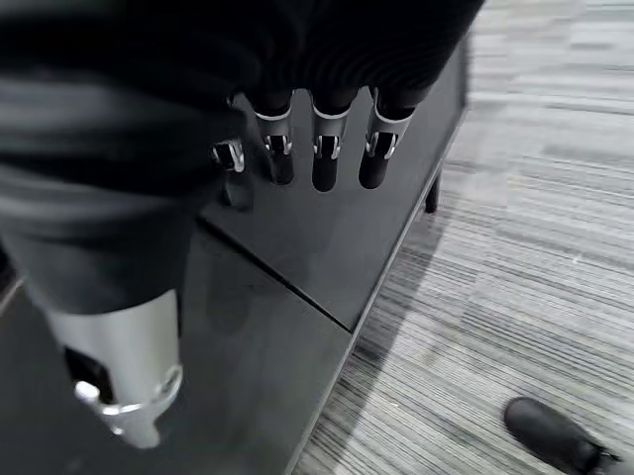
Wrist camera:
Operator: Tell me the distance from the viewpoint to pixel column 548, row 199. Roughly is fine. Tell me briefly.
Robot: 58 cm.
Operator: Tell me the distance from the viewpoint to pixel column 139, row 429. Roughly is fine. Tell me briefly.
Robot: 8 cm.
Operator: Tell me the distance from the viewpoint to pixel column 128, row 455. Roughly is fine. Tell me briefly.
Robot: 16 cm.
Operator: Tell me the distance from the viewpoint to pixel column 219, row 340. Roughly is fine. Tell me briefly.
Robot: 19 cm.
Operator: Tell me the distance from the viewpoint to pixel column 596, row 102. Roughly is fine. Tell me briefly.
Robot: 63 cm.
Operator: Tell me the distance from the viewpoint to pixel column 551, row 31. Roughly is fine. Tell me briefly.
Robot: 74 cm.
